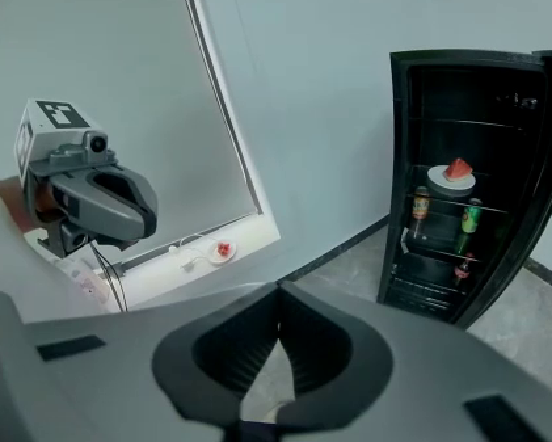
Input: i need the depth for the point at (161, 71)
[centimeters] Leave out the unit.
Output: 57.1
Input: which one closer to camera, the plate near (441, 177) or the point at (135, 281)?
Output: plate near (441, 177)
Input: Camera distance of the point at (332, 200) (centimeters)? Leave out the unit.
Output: 99.9
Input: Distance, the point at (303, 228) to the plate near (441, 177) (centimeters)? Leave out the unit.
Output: 66.0
